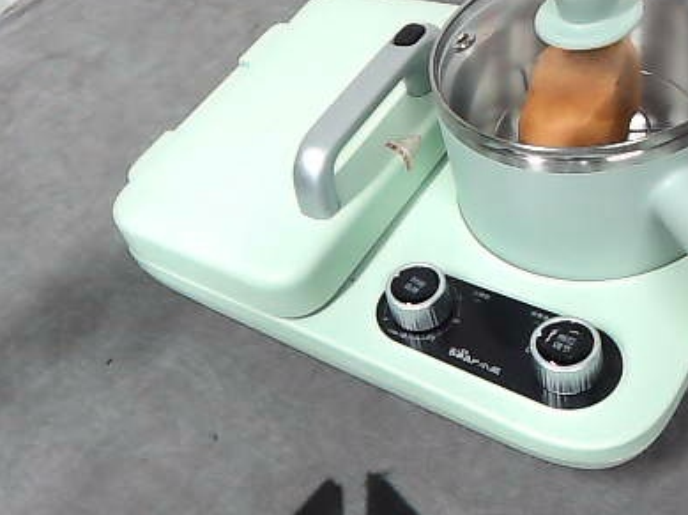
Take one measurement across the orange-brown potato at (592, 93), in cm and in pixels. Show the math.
Physical size ≈ 5.7 cm
Edge pixels: (526, 99), (640, 89)
Size in the image = √((640 − 526)² + (99 − 89)²) = 114 px
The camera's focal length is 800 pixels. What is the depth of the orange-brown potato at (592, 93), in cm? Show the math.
Depth = focal length × physical size / size in the image = 800 × 5.7 / 114 = 40.0 cm
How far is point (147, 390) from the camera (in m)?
0.523
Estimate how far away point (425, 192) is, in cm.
48.7
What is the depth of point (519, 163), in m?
0.369
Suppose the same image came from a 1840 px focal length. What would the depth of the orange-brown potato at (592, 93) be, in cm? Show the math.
Depth = focal length × physical size / size in the image = 1840 × 5.7 / 114 = 92.0 cm
